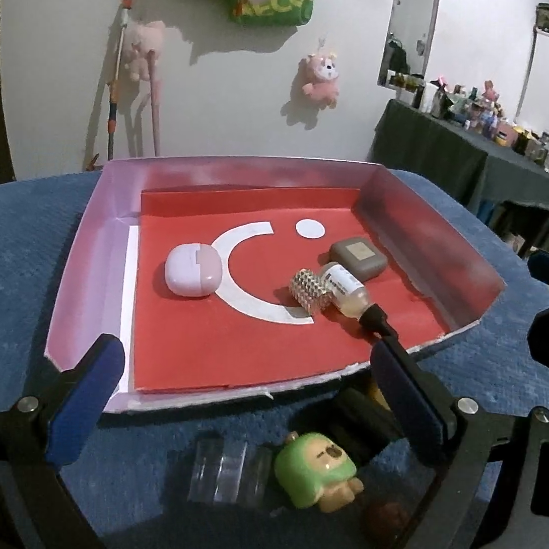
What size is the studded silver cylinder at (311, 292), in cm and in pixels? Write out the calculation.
True span ~ 3.5 cm
Edges: (295, 274), (325, 307)
Span in pixels = sqrt((325 - 295)**2 + (307 - 274)**2) = 45 px
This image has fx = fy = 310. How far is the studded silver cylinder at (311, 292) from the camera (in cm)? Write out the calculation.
Distance from the camera = focal length * true span / span in pixels = 310 * 3.5 / 45 = 24.1 cm
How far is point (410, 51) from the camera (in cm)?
116.7
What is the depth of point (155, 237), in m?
0.30
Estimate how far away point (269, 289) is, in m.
0.26
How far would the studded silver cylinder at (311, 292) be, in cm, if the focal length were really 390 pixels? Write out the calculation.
Distance from the camera = focal length * true span / span in pixels = 390 * 3.5 / 45 = 30.3 cm
